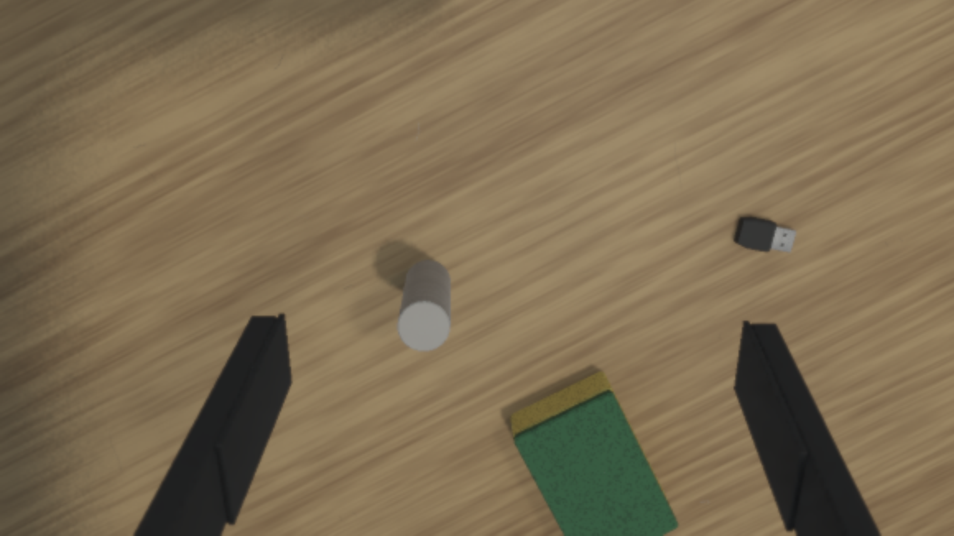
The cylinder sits 23.8 cm from the gripper's fingertips.
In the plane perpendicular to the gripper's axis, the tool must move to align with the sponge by 3.7 cm to the right and 21.5 cm down.
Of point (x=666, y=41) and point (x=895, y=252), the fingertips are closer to point (x=666, y=41).
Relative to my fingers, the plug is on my right.
